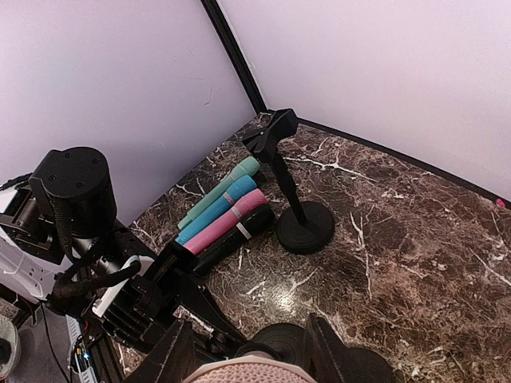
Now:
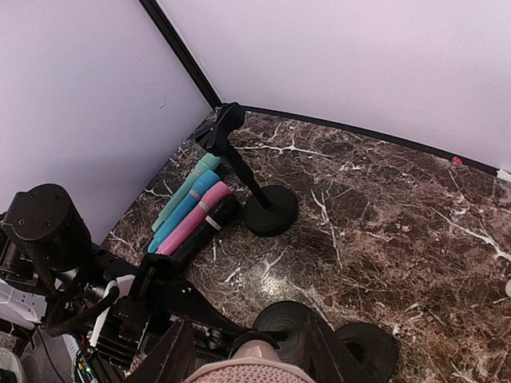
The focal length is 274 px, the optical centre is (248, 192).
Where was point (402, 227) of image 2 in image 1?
[438, 264]
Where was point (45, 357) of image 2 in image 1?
[44, 333]
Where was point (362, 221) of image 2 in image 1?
[399, 253]
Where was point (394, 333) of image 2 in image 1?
[413, 374]
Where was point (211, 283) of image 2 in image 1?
[232, 293]
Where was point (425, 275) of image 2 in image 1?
[454, 319]
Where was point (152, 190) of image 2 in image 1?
[183, 186]
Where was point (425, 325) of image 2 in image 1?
[445, 370]
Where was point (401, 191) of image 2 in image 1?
[441, 227]
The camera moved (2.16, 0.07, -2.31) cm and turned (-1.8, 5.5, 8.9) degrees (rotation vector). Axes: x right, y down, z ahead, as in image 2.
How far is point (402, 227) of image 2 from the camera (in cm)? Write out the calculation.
Same point in image 1: (438, 264)
Lens distortion: too large to triangulate
Depth by eye ≈ 39.9 cm
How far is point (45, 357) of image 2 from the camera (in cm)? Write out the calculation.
Same point in image 1: (44, 333)
Lens distortion: too large to triangulate
Depth by eye ≈ 53.8 cm
